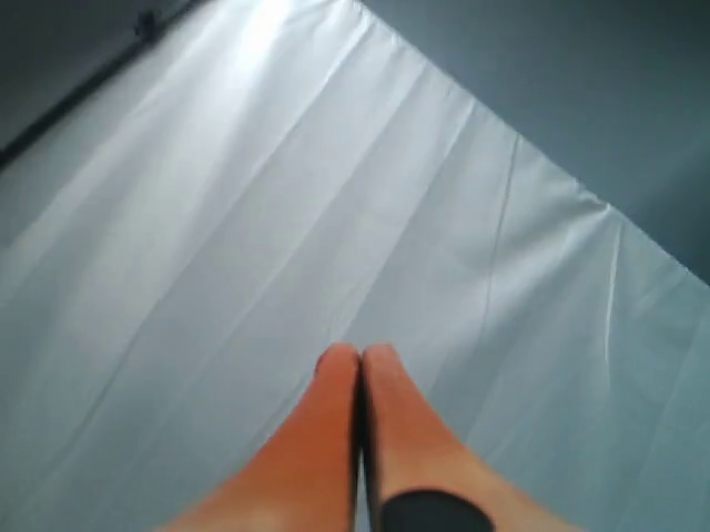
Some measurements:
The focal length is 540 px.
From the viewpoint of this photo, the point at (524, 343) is 684mm away.
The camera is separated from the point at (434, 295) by 688mm.
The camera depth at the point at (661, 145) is 769mm.
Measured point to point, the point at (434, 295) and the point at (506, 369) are 124mm apart.
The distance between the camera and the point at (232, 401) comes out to 653mm.
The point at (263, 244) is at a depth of 686mm.
